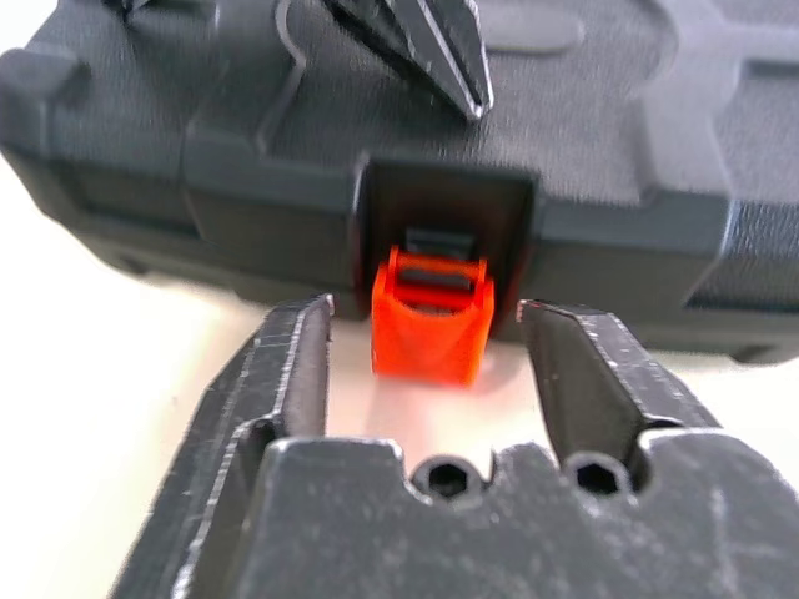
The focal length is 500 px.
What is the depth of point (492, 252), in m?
0.118
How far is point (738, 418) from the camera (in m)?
0.142
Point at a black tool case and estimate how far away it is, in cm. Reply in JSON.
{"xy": [601, 174], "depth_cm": 10.3}
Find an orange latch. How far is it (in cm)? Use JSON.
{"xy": [430, 313], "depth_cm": 12.0}
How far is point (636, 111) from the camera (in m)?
0.113
